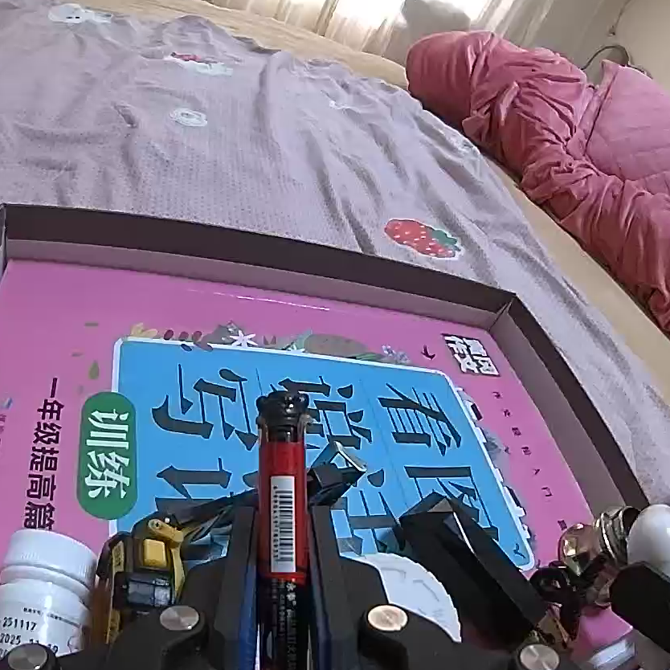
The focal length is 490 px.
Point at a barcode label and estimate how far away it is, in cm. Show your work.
Position in the image: (279, 484)
Opposite edges: (283, 475), (283, 573)
Apparent size = 573 − 475 = 98 px
Actual size ≈ 2.1 cm
Depth = focal length × actual size / apparent size = 490 × 2.1 / 98 = 10.5 cm
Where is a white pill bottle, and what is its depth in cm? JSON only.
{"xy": [38, 603], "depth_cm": 9.6}
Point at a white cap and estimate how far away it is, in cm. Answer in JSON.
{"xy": [42, 549], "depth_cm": 10.6}
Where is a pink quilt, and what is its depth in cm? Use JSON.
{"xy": [645, 218], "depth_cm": 57.7}
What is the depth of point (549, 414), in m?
0.257
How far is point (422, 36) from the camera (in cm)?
221.9
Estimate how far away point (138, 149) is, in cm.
32.3
